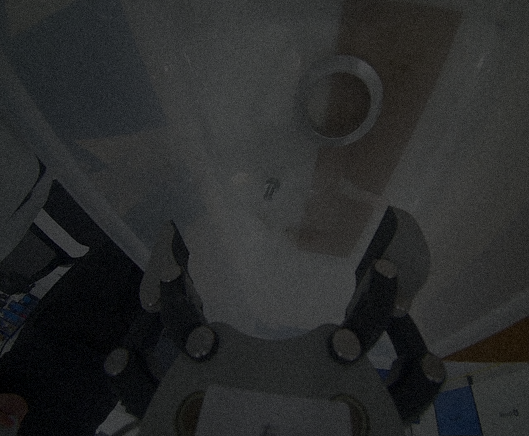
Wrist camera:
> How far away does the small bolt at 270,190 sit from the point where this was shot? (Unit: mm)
180
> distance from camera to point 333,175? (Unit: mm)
163
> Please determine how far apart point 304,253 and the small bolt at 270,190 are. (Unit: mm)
104
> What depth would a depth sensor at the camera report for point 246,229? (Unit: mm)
232
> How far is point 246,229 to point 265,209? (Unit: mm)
44
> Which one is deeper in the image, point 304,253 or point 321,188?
point 304,253
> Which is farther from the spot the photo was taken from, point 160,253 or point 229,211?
point 229,211
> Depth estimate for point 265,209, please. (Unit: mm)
204
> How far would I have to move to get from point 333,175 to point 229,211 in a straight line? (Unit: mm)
114
